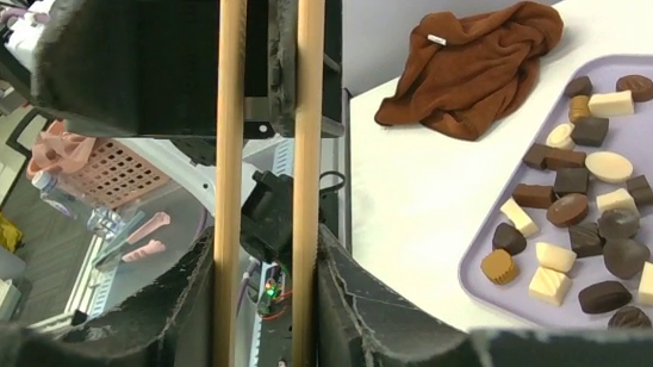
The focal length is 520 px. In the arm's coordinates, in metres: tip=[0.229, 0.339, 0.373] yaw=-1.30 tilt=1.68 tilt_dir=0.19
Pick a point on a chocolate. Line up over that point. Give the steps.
Chocolate: at (604, 296)
Where the gripper would land: (264, 233)
Offset right in the image ≈ 0.088 m
Offset up in the image ≈ 0.128 m (as if seen from straight overhead; perspective puts the point's pixel below the landing spot)
Image right, in the arm's axes = (cos(yaw), sin(yaw)) = (cos(-1.30), sin(-1.30)) = (0.267, -0.964)
Image up, in the arm's axes = (-sin(yaw), cos(yaw)) = (0.964, 0.267)
Move = offset right · image right + offset up · image up = 0.088 · (0.267, -0.964) + 0.128 · (0.964, 0.267) = (0.147, -0.051) m
Goal = tip + move = (0.229, 0.339) + (0.147, -0.051) = (0.376, 0.288) m
Distance to move = √(0.147² + (-0.051)²) = 0.156 m
Lined up before the move (within 0.02 m)? 0.156 ≥ 0.02, so no
